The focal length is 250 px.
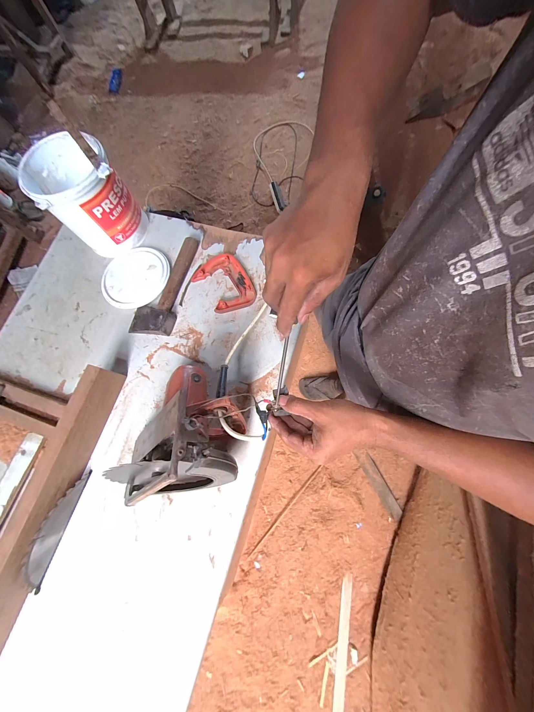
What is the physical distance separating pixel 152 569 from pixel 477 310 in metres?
0.650

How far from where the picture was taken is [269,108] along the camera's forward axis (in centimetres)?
169.3

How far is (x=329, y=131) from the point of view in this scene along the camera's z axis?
240mm

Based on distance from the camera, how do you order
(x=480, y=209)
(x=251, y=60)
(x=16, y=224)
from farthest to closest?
(x=251, y=60) > (x=16, y=224) > (x=480, y=209)

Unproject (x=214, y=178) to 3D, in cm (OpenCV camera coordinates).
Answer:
(-33.6, -113.7, 161.1)

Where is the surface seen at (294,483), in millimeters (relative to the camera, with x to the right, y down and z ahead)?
(128, 601, 1180)

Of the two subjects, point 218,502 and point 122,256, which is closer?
point 218,502

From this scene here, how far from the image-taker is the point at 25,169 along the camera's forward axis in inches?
20.66

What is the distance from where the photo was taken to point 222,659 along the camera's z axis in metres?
1.027

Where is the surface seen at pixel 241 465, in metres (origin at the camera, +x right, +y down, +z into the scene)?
(-0.052, 0.222, 0.508)

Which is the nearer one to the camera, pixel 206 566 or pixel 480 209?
pixel 480 209

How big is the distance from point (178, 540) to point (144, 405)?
10.81 inches

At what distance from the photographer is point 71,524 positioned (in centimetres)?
49.6

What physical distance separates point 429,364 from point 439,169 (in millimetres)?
190

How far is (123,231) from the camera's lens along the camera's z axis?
62.1cm

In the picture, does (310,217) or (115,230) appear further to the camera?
(115,230)

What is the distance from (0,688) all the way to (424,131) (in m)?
2.148

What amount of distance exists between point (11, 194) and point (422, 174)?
7.897 feet

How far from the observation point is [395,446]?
1.024ft

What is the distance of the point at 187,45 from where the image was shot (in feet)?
5.821

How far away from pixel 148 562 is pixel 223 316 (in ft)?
1.708

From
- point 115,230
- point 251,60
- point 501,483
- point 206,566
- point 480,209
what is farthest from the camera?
point 251,60

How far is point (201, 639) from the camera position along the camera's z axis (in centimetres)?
44.3
